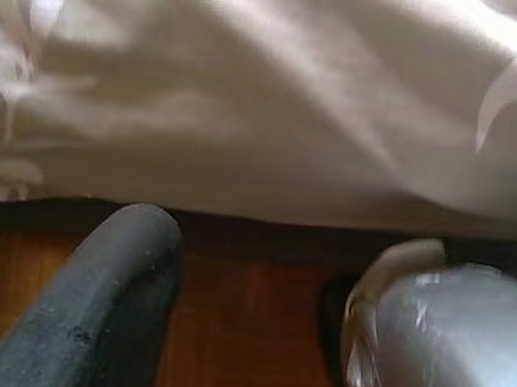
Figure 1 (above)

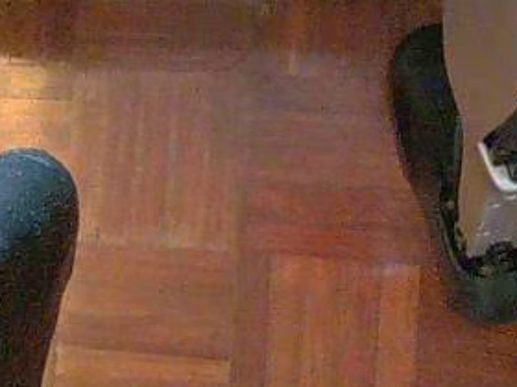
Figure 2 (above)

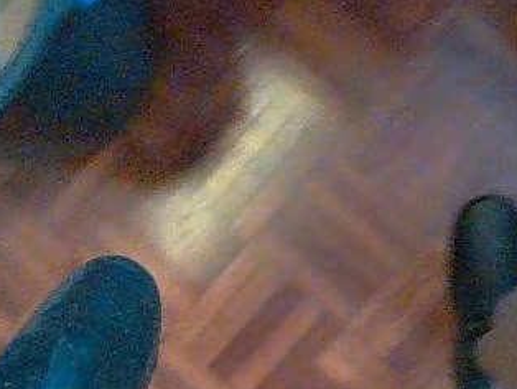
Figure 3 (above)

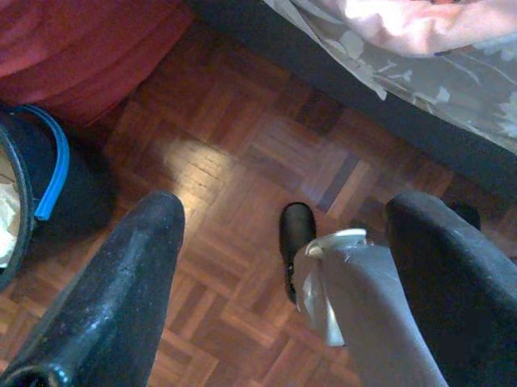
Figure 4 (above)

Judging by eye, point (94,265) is 0.063 meters from the camera.
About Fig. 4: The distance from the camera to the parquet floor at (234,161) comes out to 0.621 meters.
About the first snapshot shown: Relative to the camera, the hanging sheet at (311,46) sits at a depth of 0.182 meters.
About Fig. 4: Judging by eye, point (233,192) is 0.625 meters from the camera.
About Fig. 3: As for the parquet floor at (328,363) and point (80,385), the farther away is the parquet floor at (328,363).
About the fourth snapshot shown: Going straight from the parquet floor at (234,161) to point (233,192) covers 0.058 meters.
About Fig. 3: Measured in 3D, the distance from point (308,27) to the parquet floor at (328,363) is 0.314 meters.
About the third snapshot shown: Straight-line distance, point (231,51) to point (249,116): 0.062 meters.
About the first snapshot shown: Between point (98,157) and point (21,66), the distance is 0.041 meters.
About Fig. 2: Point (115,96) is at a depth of 0.628 meters.
